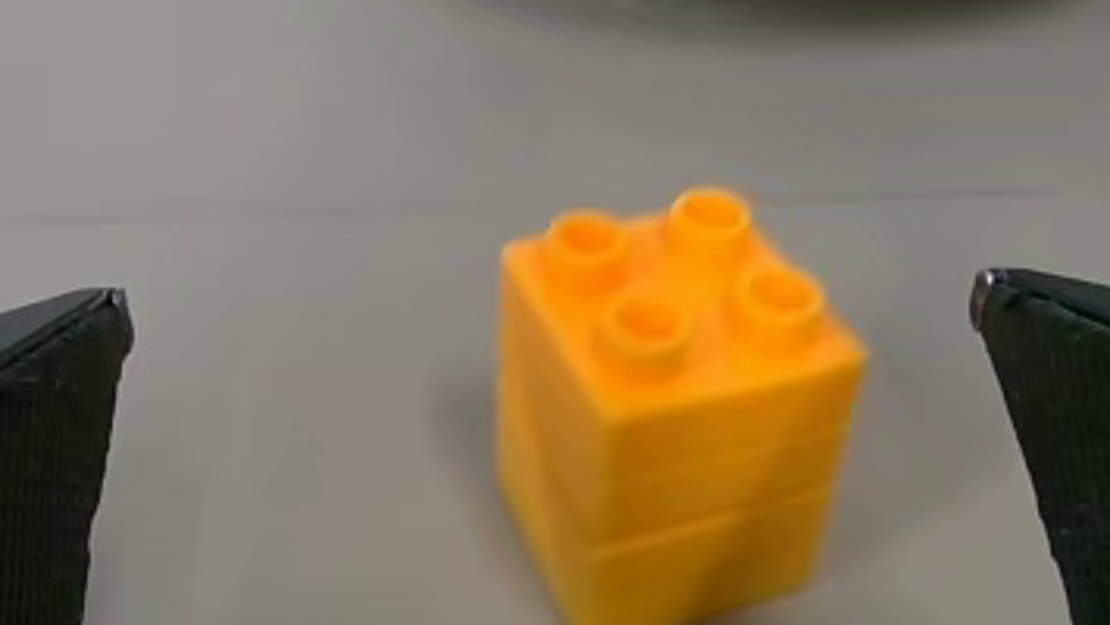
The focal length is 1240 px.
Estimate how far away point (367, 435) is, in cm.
16.7
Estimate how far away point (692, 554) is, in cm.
13.7
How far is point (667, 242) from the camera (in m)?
0.138
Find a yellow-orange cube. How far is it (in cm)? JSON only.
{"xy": [673, 414], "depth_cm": 12.3}
